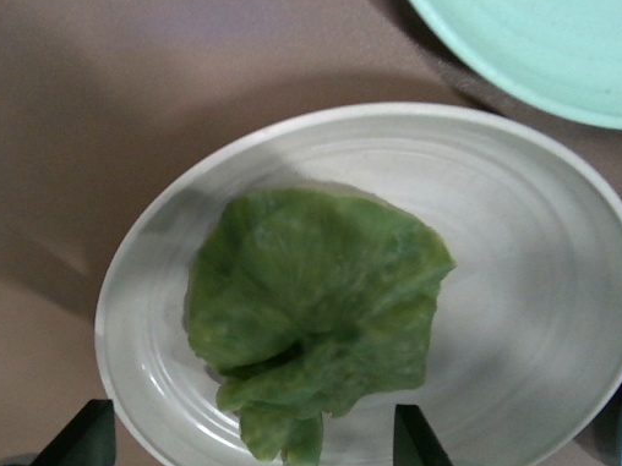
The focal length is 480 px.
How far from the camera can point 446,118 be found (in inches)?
5.09

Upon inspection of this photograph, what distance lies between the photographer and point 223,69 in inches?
5.56

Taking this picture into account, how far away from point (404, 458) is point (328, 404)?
6.2 cm

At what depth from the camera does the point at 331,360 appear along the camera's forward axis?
17.9 cm

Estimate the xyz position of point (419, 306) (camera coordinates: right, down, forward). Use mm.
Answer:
(41, 28, 180)

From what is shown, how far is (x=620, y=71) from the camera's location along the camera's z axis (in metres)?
0.139

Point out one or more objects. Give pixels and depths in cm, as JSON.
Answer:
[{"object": "beige plate", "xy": [551, 303], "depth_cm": 18.7}, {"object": "green lettuce", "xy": [312, 303], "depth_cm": 16.6}]

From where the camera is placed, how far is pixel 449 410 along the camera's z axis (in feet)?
0.709

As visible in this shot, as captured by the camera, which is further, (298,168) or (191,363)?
(191,363)

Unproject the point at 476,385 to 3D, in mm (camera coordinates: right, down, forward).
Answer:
(73, 67, 210)

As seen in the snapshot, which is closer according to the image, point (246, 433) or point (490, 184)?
point (490, 184)

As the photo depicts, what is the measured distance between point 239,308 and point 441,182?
0.273 feet

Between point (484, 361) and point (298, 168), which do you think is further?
point (484, 361)

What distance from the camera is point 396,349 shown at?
0.607ft

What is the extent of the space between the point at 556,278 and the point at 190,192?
0.137 metres

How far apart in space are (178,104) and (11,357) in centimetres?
13.2

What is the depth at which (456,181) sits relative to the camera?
162 mm

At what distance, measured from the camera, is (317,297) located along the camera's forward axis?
0.165 m
